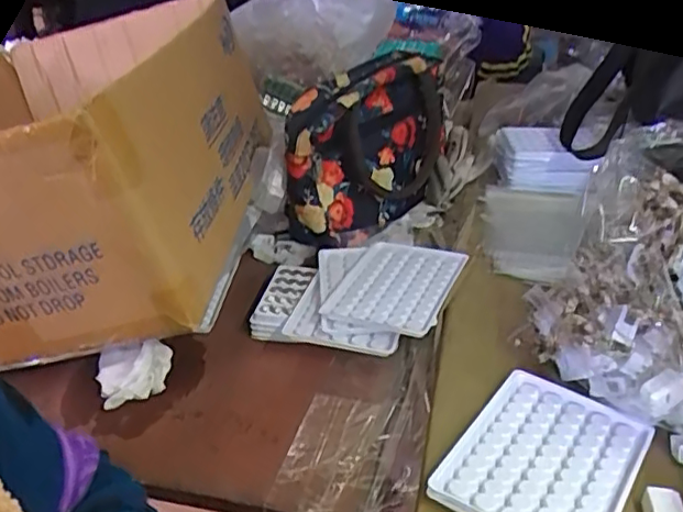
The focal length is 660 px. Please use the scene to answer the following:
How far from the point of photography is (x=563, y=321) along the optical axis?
1.432 feet

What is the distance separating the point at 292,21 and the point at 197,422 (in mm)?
630

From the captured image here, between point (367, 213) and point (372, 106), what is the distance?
4.66 inches

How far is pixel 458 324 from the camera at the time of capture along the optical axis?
1.701 ft

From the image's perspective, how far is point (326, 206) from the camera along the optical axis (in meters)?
0.640

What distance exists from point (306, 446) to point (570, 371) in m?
0.189

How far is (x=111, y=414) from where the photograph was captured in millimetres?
488

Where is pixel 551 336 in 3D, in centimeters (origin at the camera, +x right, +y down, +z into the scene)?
(14.4, 5.6, 45.0)

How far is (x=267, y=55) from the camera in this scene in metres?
0.867

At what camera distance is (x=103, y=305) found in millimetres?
455

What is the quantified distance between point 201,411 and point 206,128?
0.229 meters

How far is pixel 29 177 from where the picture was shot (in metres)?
0.408

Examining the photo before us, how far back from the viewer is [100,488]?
34.7cm

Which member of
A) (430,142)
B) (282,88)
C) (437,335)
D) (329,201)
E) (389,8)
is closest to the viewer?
(437,335)

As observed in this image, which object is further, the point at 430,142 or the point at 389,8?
the point at 389,8

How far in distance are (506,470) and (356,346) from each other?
17.3cm

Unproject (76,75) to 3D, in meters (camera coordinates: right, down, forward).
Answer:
(-0.311, -0.213, 0.771)

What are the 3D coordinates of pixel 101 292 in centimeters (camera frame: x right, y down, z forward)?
(-16.4, 2.5, 44.9)

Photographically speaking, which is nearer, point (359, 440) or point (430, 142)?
point (359, 440)

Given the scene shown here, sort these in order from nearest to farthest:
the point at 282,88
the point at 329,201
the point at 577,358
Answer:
the point at 577,358
the point at 329,201
the point at 282,88

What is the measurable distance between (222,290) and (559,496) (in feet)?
1.199

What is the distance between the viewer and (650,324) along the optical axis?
407 mm

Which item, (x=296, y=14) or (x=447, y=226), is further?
(x=296, y=14)
